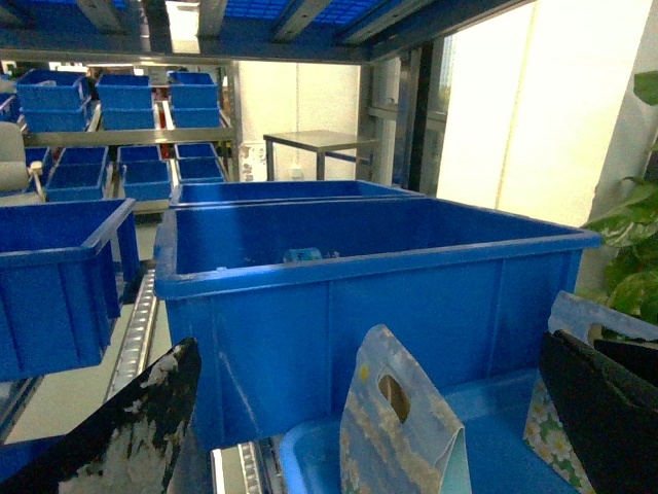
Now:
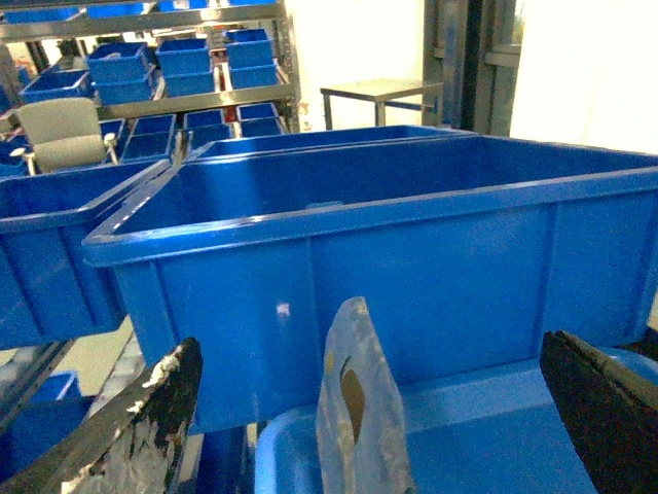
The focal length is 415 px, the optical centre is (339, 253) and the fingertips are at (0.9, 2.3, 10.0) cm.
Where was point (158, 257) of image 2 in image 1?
[217, 294]
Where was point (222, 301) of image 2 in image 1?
[259, 331]
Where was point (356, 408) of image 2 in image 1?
[397, 399]
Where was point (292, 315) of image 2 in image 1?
[311, 344]
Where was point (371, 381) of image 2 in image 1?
[411, 378]
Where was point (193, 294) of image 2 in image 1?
[238, 326]
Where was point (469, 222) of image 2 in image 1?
[443, 272]
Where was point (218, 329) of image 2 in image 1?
[253, 355]
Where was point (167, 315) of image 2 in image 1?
[217, 343]
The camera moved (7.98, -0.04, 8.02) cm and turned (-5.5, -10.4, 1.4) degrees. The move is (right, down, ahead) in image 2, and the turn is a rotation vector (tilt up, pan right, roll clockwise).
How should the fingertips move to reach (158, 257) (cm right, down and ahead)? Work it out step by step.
In image 1: (217, 294)
Lens distortion: small
With the camera's turn undone = (217, 294) rotated by (5.5, 10.4, -1.4) degrees = (296, 255)
Parallax in x = 296 − 158 = 138 px
Pixels from centre = 296 − 339 = -43 px
Depth = (focal length × move right − pixels from centre × move ahead) ÷ parallax = (415 × 7.98 − (-43) × 8.02) ÷ 138 = (3311.7 − (-344.86)) ÷ 138 = 3656.56 ÷ 138 = 26.5 cm
Right of the camera = (x − centre x) × depth ÷ focal length = (158 − 339) × 26.5 ÷ 415 = -11.6 cm
Down from the camera = (y − centre y) × depth ÷ focal length = (257 − 253) × 26.5 ÷ 415 = 0.3 cm
Offset = (right, down, depth) − fingertips = (-11.6, 0.3, 26.5) − (0.9, 2.3, 10.0) = (-12.5, -2.0, 16.5) cm
Would the fingertips close on that exact spot? no
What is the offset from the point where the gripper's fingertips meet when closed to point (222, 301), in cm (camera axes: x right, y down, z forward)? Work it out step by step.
In image 1: (259, 331)
Lens distortion: small
With the camera's turn undone = (259, 331) rotated by (5.5, 10.4, -1.4) degrees = (337, 290)
Parallax in x = 337 − 222 = 115 px
Pixels from centre = 337 − 339 = -2 px
Depth = (focal length × move right − pixels from centre × move ahead) ÷ parallax = (415 × 7.98 − (-2) × 8.02) ÷ 115 = (3311.7 − (-16.04)) ÷ 115 = 3327.74 ÷ 115 = 28.9 cm
Right of the camera = (x − centre x) × depth ÷ focal length = (222 − 339) × 28.9 ÷ 415 = -8.1 cm
Down from the camera = (y − centre y) × depth ÷ focal length = (301 − 253) × 28.9 ÷ 415 = 3.3 cm
Offset = (right, down, depth) − fingertips = (-8.1, 3.3, 28.9) − (0.9, 2.3, 10.0) = (-9.0, 1.0, 18.9) cm
Would the fingertips close on that exact spot? no
